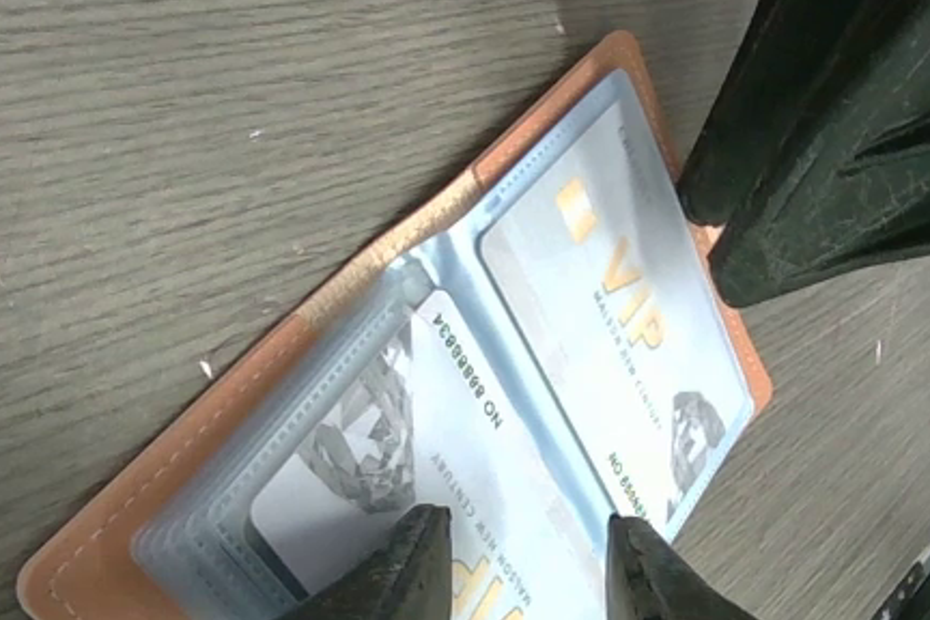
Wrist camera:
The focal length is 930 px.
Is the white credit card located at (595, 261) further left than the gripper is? No.
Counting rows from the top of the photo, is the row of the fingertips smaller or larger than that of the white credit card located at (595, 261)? Larger.
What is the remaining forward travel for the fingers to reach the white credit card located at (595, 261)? Around 6.3 cm.
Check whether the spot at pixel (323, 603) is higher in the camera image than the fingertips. No.
